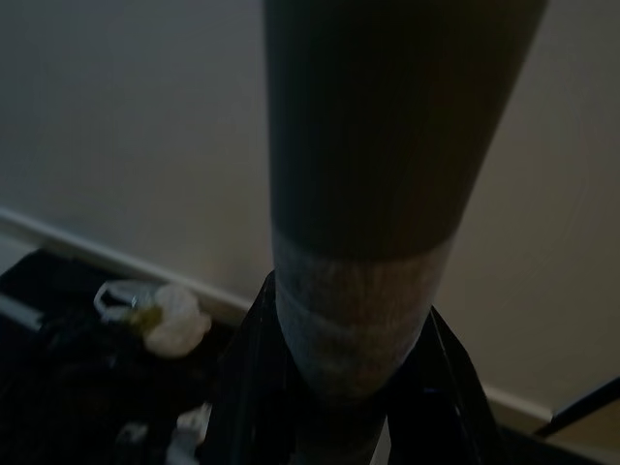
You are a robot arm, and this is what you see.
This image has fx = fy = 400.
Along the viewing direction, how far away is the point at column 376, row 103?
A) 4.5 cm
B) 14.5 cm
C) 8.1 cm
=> A
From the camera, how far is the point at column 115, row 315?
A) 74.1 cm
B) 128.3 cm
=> A
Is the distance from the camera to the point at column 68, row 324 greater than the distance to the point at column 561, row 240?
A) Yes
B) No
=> A
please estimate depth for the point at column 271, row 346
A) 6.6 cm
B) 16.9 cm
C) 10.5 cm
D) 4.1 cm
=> A
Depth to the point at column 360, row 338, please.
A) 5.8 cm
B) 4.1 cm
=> A
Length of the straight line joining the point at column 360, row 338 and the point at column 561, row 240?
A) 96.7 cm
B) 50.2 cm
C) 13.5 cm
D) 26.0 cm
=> B
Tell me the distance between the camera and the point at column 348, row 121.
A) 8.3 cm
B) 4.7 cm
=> B
